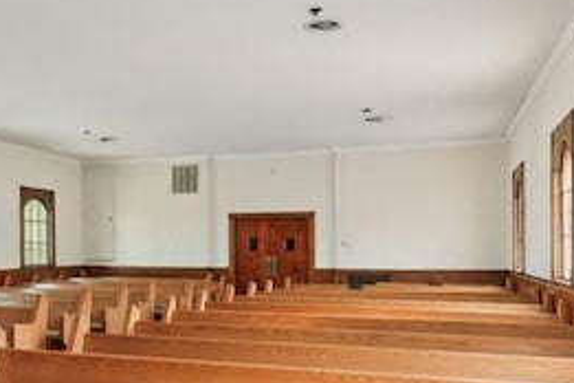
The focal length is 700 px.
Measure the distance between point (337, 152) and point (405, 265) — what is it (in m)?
1.85

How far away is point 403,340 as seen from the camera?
3.45 metres

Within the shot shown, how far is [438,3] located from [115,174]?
759cm

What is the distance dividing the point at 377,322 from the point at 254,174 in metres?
6.78

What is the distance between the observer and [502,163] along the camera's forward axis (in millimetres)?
9914

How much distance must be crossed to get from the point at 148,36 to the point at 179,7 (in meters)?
0.59

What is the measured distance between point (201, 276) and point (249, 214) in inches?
47.3

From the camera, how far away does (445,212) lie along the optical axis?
10041 mm

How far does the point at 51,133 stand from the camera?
8.23 metres

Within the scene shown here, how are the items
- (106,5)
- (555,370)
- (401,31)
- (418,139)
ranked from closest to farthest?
(555,370) < (106,5) < (401,31) < (418,139)

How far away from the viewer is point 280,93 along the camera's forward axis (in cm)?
662

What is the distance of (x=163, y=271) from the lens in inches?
422

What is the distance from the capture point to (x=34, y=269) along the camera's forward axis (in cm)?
930

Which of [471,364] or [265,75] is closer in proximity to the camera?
[471,364]

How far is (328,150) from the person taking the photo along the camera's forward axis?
1035 cm

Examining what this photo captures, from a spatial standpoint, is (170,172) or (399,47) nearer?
(399,47)

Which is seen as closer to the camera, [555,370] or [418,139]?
[555,370]

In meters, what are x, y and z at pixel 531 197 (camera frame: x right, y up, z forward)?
(2.24, -0.09, 7.12)

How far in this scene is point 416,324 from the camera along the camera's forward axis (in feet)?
12.9

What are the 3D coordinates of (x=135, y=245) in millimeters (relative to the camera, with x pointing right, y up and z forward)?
(-2430, -860, 10851)

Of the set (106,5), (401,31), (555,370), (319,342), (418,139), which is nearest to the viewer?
(555,370)

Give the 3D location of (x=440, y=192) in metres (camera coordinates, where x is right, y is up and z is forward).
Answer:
(2.03, -0.05, 10.08)

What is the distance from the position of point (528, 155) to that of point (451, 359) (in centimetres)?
472
